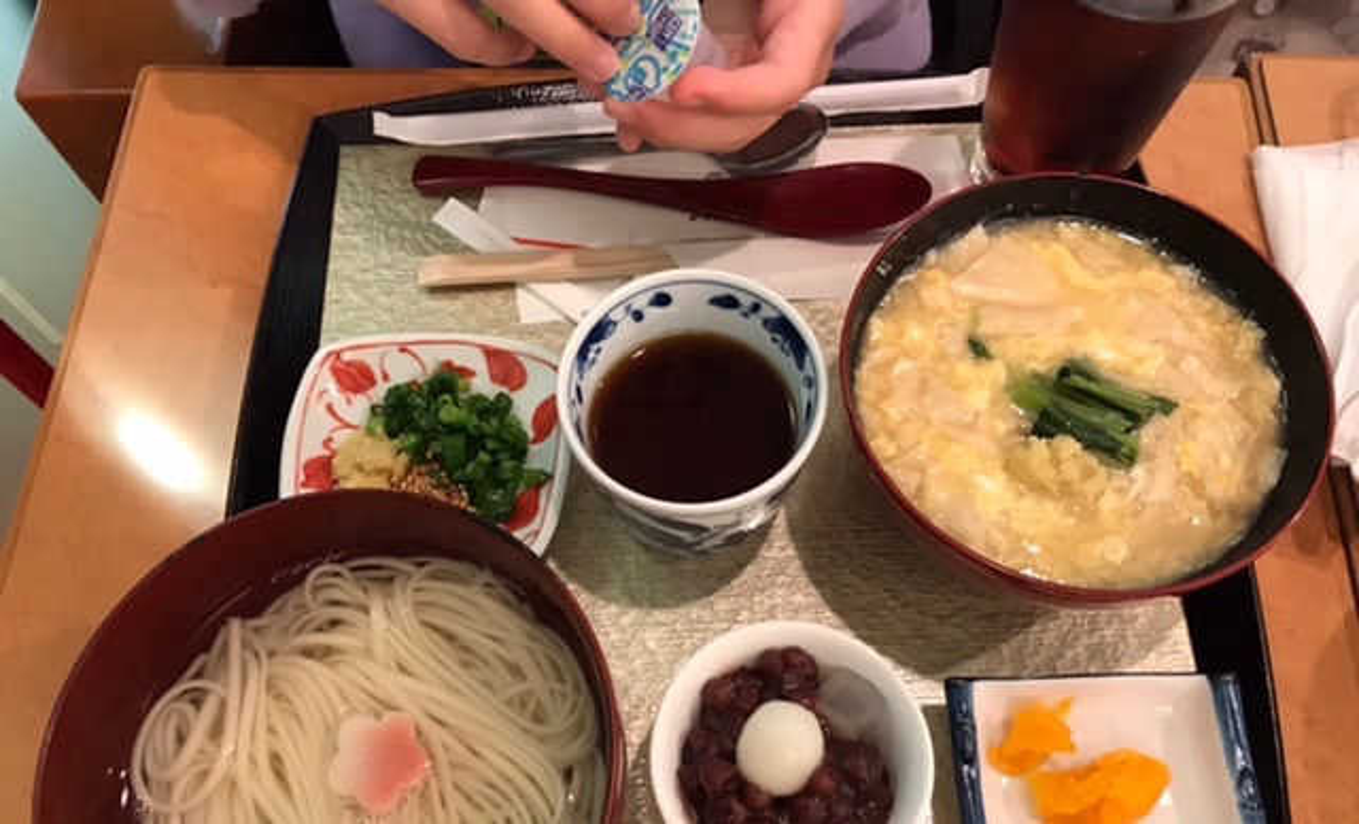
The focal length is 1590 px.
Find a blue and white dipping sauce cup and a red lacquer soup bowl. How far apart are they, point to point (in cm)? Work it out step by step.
Blue and white dipping sauce cup: at (693, 317), depth ≈ 51.5 cm
Red lacquer soup bowl: at (1183, 247), depth ≈ 52.2 cm
Difference across the image ≈ 16.3 cm
Depth difference = 52.2 − 51.5 = 0.7 cm
Distance = √(difference across the image² + depth difference²) = √(16.3² + 0.7²) = 16.3 cm
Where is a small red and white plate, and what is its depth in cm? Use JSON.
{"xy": [413, 359], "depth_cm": 54.5}
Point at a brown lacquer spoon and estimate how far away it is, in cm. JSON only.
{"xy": [718, 198], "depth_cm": 57.4}
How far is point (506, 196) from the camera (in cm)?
58.7
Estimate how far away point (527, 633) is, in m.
0.465
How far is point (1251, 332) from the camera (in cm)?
50.8
